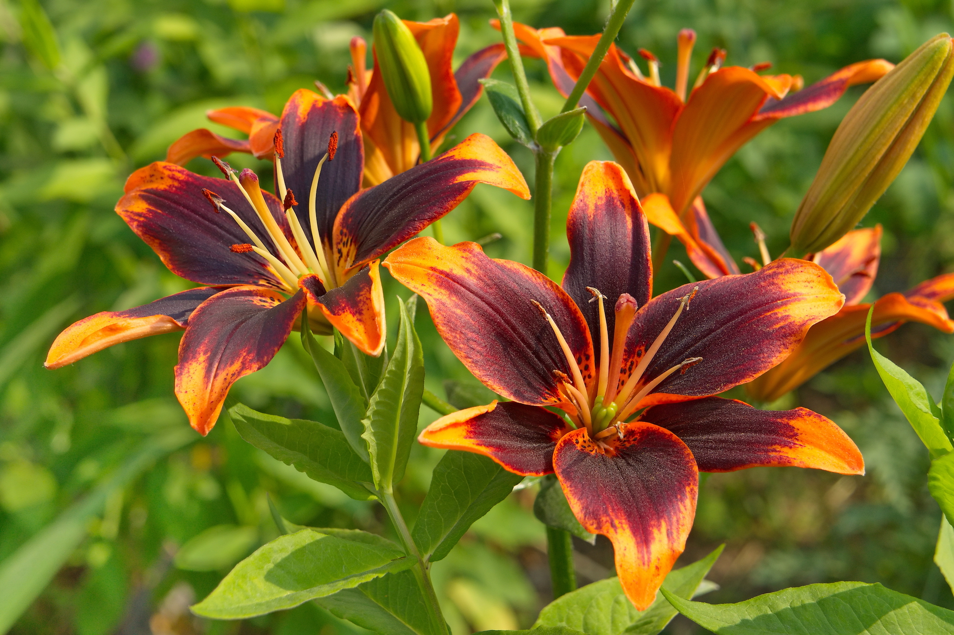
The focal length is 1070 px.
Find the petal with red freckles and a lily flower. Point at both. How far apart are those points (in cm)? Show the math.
Petal with red freckles: at (756, 437), depth ≈ 30.6 cm
Lily flower: at (278, 246), depth ≈ 36.2 cm
Difference in the image plane ≈ 15.9 cm
Depth difference = 36.2 - 30.6 = 5.6 cm
Distance = √(difference in the image plane² + depth difference²) = √(15.9² + 5.6²) = 16.9 cm
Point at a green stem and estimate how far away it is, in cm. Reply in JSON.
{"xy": [542, 208], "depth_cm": 36.2}
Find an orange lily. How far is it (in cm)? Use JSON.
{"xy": [683, 121], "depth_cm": 39.4}
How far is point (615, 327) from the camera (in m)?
0.345
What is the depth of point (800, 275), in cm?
32.5
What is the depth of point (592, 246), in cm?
34.6
